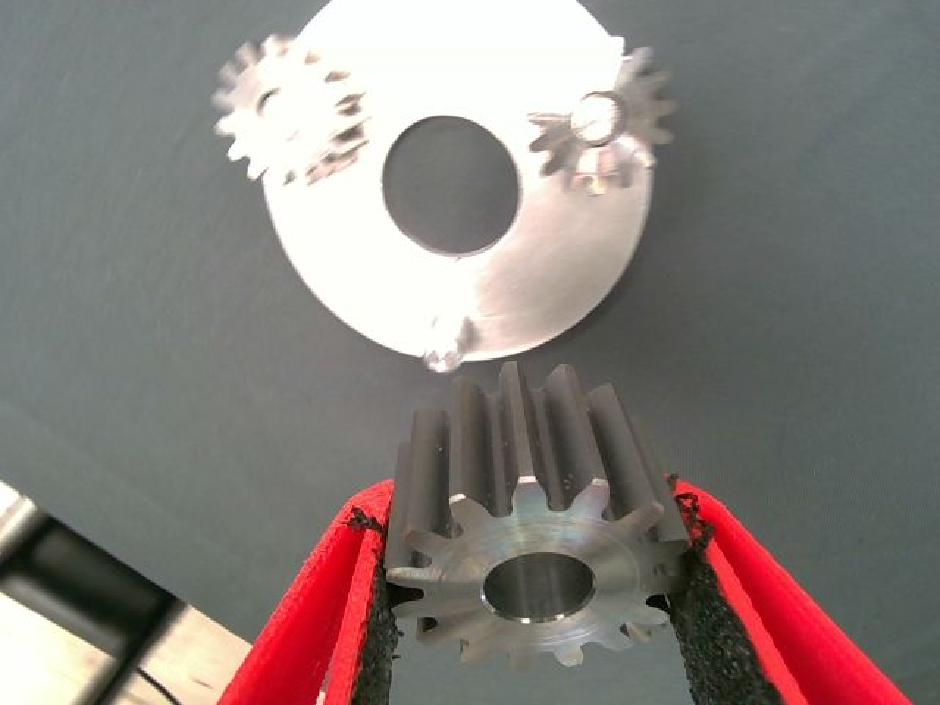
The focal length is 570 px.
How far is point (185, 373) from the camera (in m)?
0.26
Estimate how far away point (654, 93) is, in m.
0.17
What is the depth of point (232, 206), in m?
0.22
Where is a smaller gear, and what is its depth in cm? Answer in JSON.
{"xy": [529, 514], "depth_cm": 7.1}
